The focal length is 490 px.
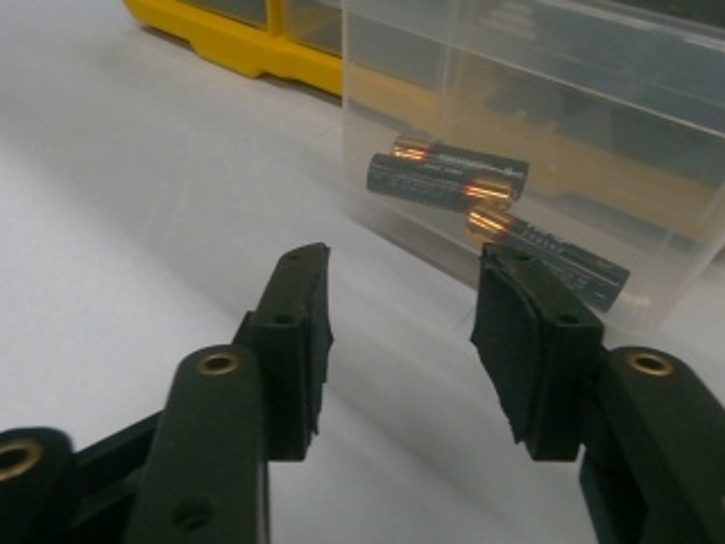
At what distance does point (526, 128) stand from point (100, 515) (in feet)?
0.389

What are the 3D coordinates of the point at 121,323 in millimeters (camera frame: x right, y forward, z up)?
(-80, 164, -17)

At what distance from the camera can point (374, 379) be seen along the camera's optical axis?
0.154 m

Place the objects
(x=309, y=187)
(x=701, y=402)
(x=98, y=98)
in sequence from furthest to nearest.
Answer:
(x=98, y=98)
(x=309, y=187)
(x=701, y=402)

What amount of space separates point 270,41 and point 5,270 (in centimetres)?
18.2

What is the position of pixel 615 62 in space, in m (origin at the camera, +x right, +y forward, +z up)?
(0.048, 0.092, 0.040)

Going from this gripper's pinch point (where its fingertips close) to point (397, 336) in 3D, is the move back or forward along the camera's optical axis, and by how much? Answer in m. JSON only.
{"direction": "forward", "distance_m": 0.054}

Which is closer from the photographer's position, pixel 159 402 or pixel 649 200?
pixel 649 200

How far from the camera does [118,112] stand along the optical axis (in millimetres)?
262

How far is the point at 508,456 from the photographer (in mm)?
139

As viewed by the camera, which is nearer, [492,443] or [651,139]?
[651,139]

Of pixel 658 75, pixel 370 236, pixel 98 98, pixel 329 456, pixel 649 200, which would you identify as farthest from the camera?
pixel 98 98

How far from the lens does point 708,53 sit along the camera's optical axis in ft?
0.274

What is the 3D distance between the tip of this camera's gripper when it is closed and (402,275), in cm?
7.5

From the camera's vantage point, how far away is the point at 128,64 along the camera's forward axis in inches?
12.00

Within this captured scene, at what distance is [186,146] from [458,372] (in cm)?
17.3

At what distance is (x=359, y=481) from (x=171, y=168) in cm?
16.7

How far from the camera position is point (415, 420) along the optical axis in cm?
14.5

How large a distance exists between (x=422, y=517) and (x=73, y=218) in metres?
0.174

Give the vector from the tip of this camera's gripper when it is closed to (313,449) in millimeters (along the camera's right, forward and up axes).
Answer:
(-23, 24, -43)

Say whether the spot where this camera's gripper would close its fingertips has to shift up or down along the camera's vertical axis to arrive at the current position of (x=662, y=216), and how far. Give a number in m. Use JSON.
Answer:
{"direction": "up", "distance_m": 0.019}

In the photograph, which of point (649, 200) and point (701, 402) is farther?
point (649, 200)

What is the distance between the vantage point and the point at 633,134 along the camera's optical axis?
0.349 feet

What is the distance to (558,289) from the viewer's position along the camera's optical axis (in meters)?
0.084

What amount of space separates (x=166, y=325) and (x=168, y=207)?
0.066 meters

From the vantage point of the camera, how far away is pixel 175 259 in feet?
0.611

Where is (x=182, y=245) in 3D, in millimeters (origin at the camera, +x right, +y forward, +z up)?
(-70, 192, 10)
